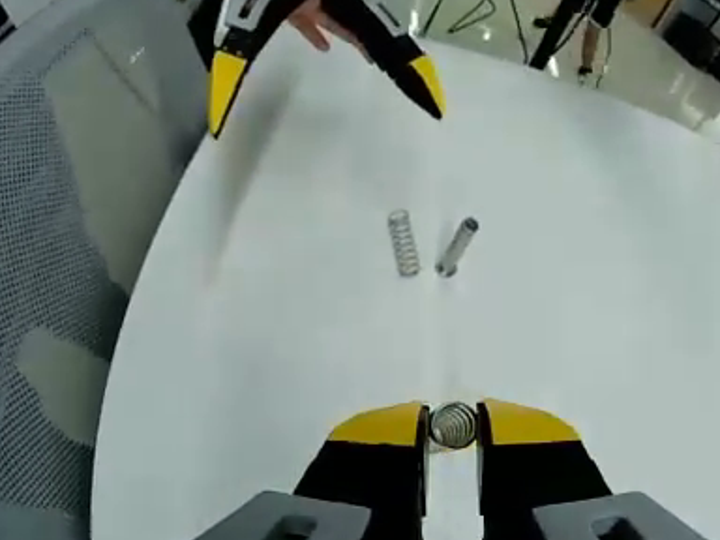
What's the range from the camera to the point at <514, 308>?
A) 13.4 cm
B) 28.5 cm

B

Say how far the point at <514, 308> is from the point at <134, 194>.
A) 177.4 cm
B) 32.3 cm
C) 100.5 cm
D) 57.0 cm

B

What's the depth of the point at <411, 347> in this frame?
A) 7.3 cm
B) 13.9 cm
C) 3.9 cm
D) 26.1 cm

D

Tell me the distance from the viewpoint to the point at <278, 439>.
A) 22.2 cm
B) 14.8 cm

A

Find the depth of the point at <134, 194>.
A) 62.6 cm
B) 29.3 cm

B

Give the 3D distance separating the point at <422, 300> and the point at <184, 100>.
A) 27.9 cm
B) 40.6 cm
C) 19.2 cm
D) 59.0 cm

A

